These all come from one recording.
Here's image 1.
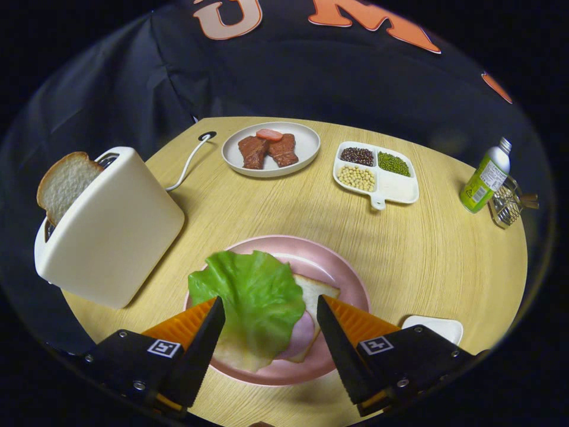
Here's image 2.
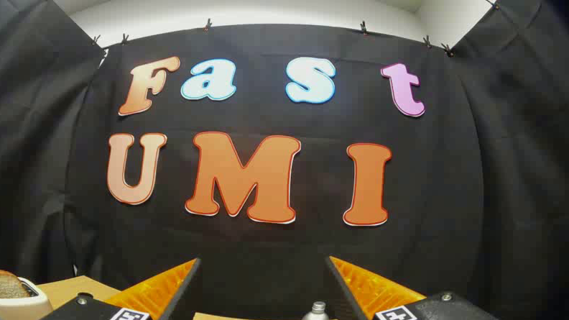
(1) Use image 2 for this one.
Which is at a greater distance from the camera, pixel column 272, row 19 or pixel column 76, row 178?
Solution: Pixel column 272, row 19.
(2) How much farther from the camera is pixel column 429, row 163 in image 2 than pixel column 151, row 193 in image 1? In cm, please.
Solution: 51.5cm.
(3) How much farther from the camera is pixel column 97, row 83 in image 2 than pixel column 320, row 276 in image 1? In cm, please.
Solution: 72.2cm.
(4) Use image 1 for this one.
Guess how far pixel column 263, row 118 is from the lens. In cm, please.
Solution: 56.0cm.
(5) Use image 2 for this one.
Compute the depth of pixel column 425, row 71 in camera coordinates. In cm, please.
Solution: 81.5cm.
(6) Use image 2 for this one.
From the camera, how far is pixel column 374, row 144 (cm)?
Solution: 74.2cm.
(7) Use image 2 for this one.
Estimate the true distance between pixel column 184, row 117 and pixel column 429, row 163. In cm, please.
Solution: 91.5cm.
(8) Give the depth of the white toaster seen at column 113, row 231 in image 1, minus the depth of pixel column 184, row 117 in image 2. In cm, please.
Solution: -66.5cm.
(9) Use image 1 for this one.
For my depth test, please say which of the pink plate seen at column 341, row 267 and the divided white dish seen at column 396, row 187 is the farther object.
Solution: The divided white dish.
